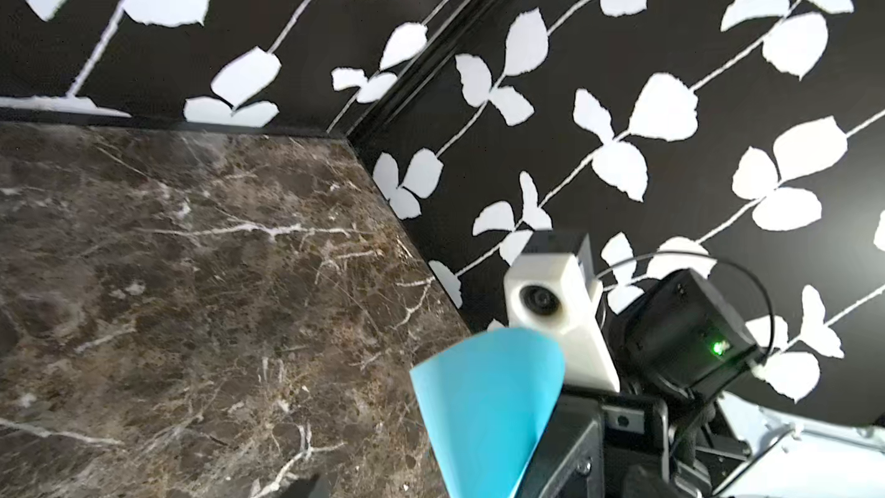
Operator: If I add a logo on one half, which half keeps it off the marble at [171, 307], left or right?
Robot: Right.
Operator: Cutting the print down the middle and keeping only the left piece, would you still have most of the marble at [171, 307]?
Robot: Yes.
